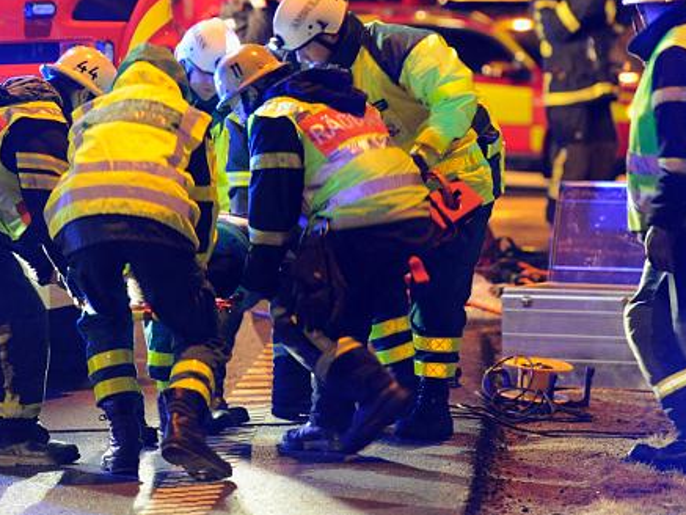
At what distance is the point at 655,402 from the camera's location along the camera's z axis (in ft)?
54.9

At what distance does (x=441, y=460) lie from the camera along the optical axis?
14527mm

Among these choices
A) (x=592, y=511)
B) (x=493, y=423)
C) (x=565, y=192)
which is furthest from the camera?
(x=565, y=192)

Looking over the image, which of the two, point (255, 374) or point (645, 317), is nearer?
point (645, 317)

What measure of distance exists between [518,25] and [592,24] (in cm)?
777

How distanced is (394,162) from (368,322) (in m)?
0.72

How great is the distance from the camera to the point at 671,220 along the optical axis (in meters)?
13.8

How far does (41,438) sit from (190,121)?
1544mm

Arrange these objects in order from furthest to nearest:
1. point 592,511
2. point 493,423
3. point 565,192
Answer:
point 565,192 > point 493,423 > point 592,511

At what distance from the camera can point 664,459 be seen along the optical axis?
14.2 m

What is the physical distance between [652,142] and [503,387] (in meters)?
3.09

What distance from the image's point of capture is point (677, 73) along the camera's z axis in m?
13.9

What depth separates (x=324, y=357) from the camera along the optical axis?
14.1 metres

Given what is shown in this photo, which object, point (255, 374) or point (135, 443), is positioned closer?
point (135, 443)

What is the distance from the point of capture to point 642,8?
1454 centimetres

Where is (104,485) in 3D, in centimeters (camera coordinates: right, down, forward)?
(-86, 82, 1378)

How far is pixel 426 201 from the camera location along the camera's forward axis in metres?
14.7

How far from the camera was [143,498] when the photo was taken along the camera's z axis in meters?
13.4

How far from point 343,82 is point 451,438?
1.69 meters

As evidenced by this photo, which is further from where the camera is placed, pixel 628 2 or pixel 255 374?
pixel 255 374

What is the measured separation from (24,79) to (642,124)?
234 centimetres

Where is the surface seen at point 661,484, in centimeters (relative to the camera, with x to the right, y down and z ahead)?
(114, 81, 1375)

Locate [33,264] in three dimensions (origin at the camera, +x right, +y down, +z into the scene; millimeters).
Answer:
(-1180, 27, 14620)
